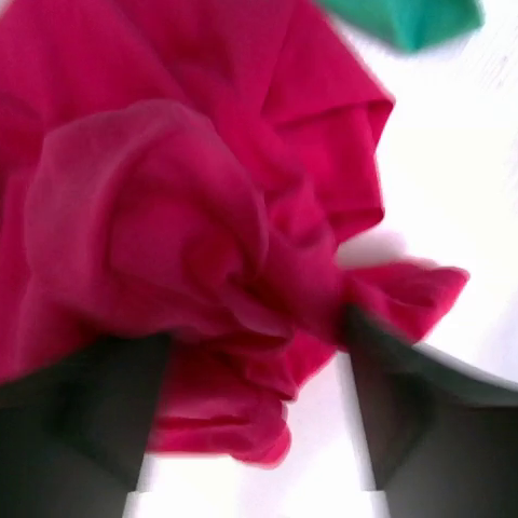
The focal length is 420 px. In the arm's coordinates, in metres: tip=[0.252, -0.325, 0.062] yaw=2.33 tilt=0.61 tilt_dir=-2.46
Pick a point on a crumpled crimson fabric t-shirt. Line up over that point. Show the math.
Crumpled crimson fabric t-shirt: at (139, 216)
Going straight down, the gripper lands at: (255, 311)
Gap right in the picture: about -0.029 m
Gap up in the picture: about 0.039 m
Picture right, in the arm's axes = (cos(yaw), sin(yaw)) = (cos(2.33), sin(2.33)) = (-0.688, 0.725)
Picture up, in the arm's axes = (-sin(yaw), cos(yaw)) = (-0.725, -0.688)
Move = gap right * picture right + gap up * picture up = -0.029 * (-0.688, 0.725) + 0.039 * (-0.725, -0.688) = (-0.008, -0.048) m
Target = tip + move = (0.252, -0.325) + (-0.008, -0.048) = (0.244, -0.373) m
Distance to move = sqrt((-0.008)^2 + (-0.048)^2) = 0.049 m
Lined up already (within 0.02 m)? 0.049 >= 0.02, so no
